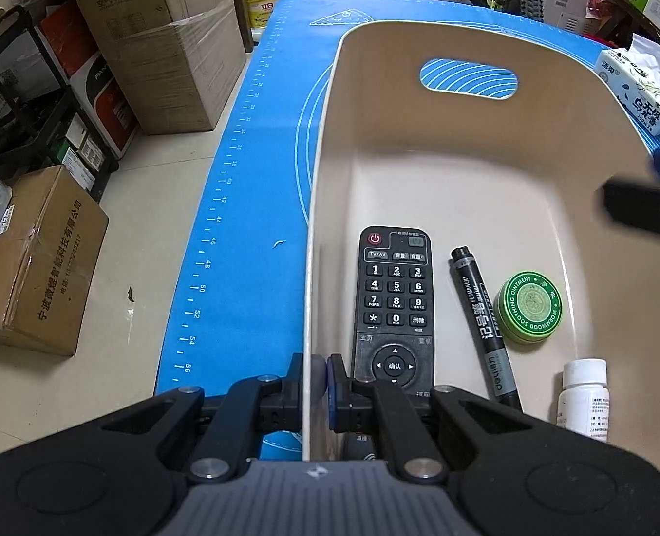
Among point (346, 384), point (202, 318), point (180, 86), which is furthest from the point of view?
point (180, 86)

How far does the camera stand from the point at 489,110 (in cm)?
26.0

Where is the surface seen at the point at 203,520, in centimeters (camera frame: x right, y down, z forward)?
(-1.9, 3.8, 4.3)

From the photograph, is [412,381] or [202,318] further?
[202,318]

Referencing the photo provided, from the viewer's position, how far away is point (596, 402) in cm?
17.5

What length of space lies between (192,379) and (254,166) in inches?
7.26

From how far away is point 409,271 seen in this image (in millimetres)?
230

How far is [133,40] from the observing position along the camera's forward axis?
2.172 feet

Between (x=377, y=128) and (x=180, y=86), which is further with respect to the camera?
(x=180, y=86)

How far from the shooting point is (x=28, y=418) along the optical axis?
0.613 m

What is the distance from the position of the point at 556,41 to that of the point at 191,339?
2.101 feet

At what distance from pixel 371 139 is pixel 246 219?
0.400ft

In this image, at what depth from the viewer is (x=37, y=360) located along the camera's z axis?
0.681 m

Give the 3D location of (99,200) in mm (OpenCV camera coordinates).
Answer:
(-656, -197, 875)

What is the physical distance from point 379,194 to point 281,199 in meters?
0.079

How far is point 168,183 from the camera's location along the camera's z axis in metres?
0.890

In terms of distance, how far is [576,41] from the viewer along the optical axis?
41.7 centimetres

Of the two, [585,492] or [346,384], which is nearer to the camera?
[585,492]

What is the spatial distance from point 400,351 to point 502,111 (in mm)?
212

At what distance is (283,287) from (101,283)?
73.4 cm

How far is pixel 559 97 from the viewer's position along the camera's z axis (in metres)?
0.224

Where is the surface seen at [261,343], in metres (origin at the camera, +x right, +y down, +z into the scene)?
(-0.046, 0.051, 0.238)

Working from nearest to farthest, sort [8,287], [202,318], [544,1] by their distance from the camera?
1. [202,318]
2. [8,287]
3. [544,1]
